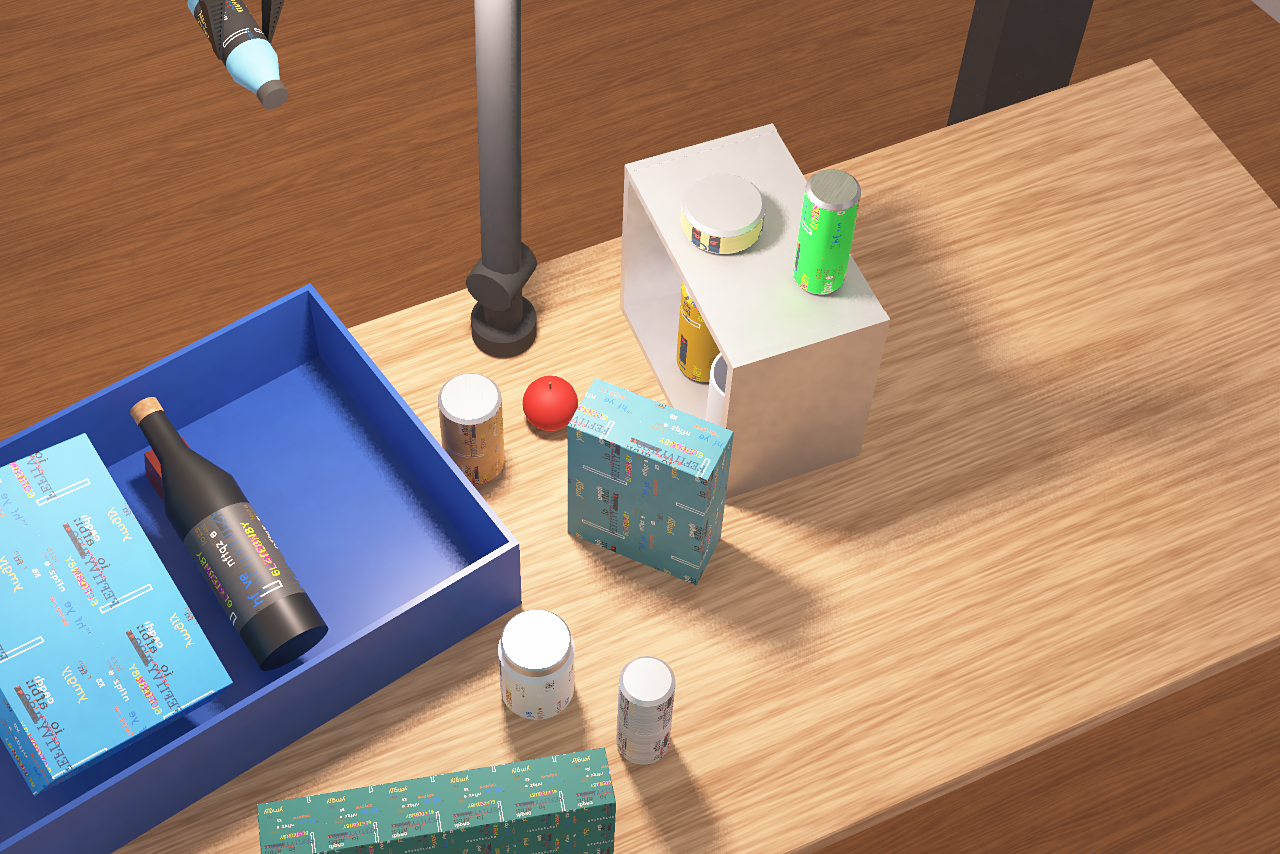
the bottle at (x=231, y=547) z-depth	1.9 m
depth reading for the can at (x=473, y=426)	2.0 m
the spot at (x=256, y=343) distance from lens	2.1 m
Euclidean the can at (x=473, y=426)–the bottle at (x=231, y=547)	0.3 m
direct distance the spot at (x=403, y=670)–the spot at (x=256, y=343)	0.4 m
